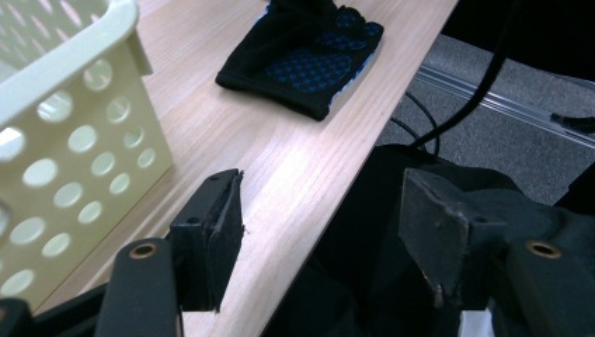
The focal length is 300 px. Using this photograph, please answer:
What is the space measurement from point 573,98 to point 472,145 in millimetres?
490

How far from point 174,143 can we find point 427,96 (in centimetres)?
106.7

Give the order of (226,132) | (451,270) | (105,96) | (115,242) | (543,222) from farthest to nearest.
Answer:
(543,222), (226,132), (115,242), (105,96), (451,270)

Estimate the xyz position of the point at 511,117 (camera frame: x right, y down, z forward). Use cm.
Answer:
(73.2, -17.2, 102.4)

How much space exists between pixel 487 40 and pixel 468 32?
0.238ft

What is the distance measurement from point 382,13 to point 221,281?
0.799ft

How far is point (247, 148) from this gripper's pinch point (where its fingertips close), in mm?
65

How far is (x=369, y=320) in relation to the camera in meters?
0.24

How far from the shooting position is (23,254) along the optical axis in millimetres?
98

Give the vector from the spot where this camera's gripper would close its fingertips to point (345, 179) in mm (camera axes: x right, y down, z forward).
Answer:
(15, -1, 44)

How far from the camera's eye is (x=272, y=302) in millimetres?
122

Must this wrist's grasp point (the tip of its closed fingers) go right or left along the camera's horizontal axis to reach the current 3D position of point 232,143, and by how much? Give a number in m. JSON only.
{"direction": "left", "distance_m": 0.045}

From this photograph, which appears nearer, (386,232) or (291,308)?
(291,308)

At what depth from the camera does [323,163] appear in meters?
0.16

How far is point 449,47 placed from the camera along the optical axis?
1203 mm

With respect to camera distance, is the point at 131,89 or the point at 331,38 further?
the point at 331,38

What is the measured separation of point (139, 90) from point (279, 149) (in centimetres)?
7.5

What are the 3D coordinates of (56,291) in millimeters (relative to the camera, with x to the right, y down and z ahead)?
(-94, 49, 119)

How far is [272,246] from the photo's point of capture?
0.14 metres

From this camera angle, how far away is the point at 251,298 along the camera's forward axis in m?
0.12

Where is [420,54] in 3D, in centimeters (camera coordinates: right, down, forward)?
(8.9, -8.2, 21.7)

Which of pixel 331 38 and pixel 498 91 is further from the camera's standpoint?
pixel 498 91

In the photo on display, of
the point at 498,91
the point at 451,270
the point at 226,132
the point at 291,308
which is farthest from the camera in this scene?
the point at 498,91

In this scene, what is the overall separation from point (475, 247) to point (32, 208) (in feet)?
0.40

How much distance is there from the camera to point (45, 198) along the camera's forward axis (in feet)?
0.31

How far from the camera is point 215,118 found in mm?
172

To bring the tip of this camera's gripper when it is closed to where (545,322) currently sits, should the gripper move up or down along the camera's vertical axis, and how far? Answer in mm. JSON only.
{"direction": "down", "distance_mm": 17}
